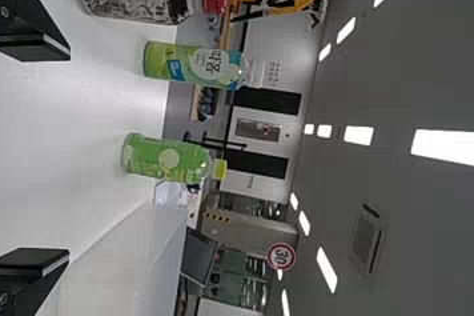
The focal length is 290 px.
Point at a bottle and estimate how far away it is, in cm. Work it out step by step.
Pixel: (219, 68)
Edge pixels: (195, 83), (199, 48)
Apparent size = √((199 − 195)² + (83 − 48)²) = 35 px
Actual size ≈ 4.9 cm
Distance = focal length × actual size / apparent size = 290 × 4.9 / 35 = 40.6 cm
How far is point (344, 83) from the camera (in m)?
6.177
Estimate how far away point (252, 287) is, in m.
10.288
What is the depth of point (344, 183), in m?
5.029
